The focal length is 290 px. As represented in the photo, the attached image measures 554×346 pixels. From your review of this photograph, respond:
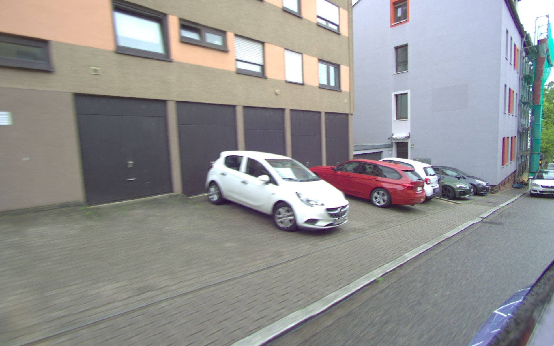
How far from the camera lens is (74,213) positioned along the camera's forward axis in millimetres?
5998

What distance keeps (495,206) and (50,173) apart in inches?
571

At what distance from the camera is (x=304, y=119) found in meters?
12.5

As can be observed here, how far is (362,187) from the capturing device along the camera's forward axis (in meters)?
9.91

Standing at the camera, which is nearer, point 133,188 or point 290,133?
point 133,188

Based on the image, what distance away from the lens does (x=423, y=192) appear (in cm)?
946

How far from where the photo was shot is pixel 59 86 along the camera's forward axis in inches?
251

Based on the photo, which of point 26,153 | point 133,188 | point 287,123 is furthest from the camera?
point 287,123

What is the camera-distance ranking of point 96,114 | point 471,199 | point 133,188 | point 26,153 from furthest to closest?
point 471,199, point 133,188, point 96,114, point 26,153

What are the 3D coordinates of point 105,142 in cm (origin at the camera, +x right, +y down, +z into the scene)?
(-418, -66, 714)

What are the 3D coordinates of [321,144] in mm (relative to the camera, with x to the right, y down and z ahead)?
(2241, -1121, 13426)

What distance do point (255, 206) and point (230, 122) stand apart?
13.0 feet

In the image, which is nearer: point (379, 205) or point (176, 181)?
point (176, 181)

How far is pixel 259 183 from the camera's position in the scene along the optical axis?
6551 millimetres

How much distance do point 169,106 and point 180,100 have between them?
418 mm

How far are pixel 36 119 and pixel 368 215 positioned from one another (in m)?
8.29

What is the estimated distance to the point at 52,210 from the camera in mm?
6093

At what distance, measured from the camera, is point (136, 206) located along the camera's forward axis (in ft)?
23.2

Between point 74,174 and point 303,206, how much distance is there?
5308 millimetres

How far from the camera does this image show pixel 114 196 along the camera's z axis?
7291 mm

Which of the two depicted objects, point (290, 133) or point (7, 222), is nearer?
point (7, 222)

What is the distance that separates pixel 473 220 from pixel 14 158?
11390 mm

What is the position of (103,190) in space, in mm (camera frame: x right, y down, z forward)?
(-4221, 505, 7102)
